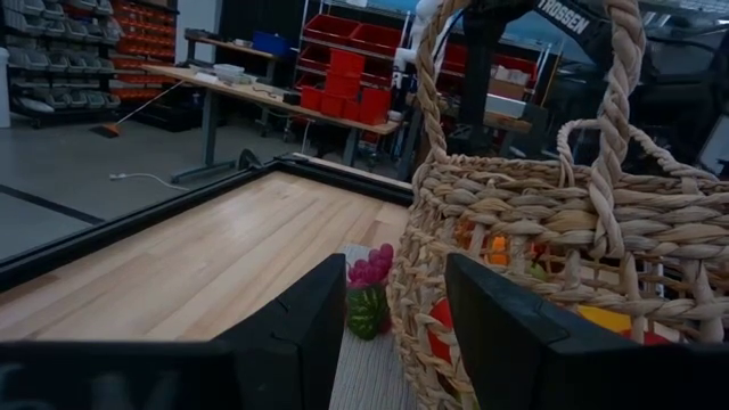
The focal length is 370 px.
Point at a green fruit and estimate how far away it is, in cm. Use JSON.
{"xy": [368, 311], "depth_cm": 36.2}
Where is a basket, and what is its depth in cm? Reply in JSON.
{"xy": [629, 229], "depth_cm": 16.6}
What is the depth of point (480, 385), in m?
0.083
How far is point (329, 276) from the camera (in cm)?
8.7
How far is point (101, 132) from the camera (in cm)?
352.8
